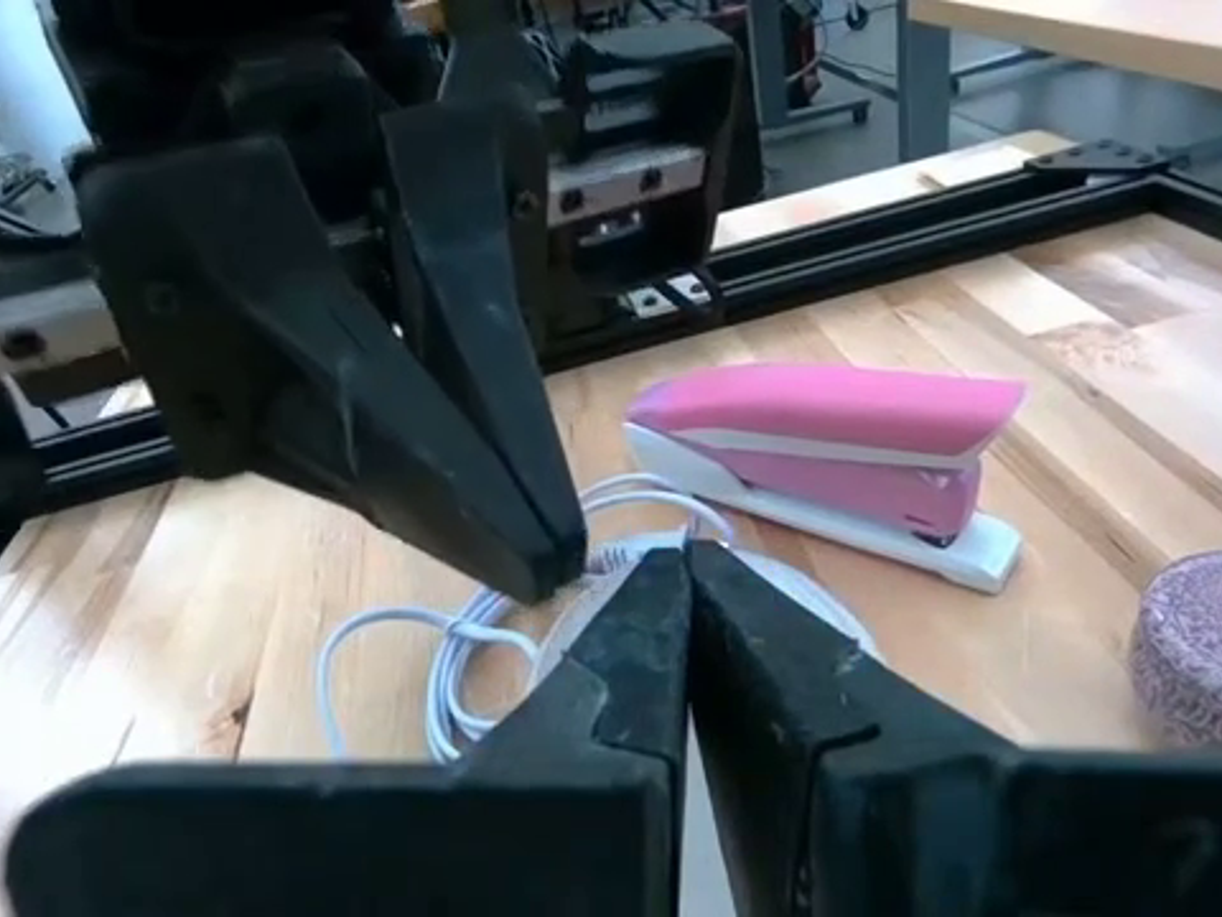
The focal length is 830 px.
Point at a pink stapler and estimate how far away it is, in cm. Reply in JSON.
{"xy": [828, 447], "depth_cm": 28.6}
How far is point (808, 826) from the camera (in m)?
0.063
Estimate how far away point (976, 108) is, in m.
2.156
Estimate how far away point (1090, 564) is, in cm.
28.6
